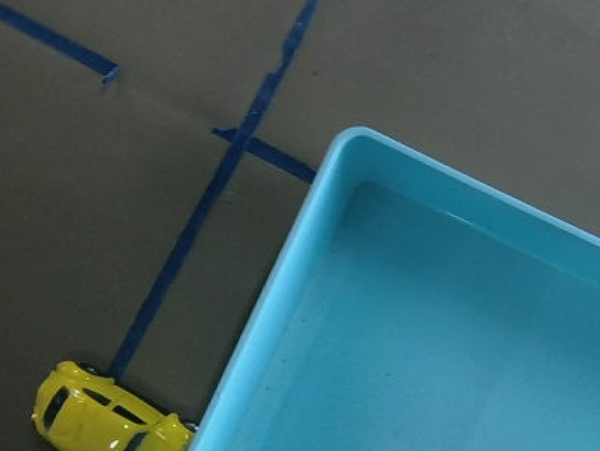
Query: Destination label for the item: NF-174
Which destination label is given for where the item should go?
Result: The item should go to NF-174.
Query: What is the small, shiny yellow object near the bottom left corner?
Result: A toy car
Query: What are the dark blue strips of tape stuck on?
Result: The dark blue strips are stuck on the flat grey-brown surface.
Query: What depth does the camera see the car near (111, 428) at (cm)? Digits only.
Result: 40.2
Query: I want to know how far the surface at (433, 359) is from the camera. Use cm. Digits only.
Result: 42.1
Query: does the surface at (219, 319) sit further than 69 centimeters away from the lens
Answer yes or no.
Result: no
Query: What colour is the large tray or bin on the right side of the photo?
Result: The large tray or bin is light blue.
